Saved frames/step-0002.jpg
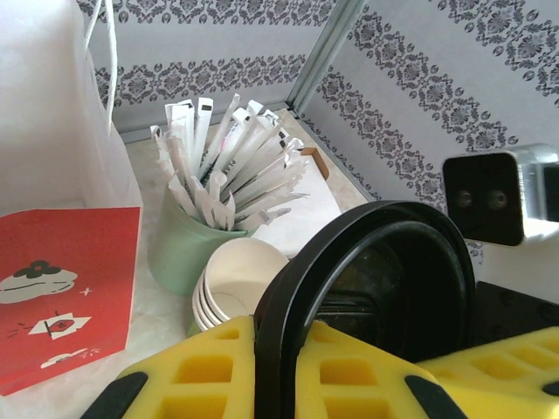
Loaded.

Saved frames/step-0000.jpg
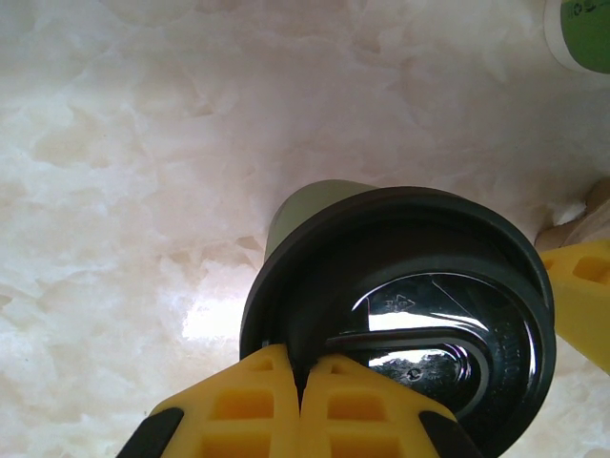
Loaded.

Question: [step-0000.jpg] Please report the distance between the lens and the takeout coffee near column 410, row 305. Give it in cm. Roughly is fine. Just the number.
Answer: 9

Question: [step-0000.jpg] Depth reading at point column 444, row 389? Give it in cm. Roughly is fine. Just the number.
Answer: 10

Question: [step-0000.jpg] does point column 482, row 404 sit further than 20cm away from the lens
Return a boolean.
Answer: false

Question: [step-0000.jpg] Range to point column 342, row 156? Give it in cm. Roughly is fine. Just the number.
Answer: 19

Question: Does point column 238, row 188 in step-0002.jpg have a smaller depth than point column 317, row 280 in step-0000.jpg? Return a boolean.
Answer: false

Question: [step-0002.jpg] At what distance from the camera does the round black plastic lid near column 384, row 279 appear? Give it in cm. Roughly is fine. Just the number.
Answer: 12

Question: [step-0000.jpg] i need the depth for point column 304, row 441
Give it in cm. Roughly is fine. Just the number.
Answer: 6

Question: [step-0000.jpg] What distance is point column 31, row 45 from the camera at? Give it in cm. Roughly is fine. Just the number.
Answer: 16

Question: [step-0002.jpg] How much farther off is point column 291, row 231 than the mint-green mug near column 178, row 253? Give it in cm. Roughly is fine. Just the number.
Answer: 15

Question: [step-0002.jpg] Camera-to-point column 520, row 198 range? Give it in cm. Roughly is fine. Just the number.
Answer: 14

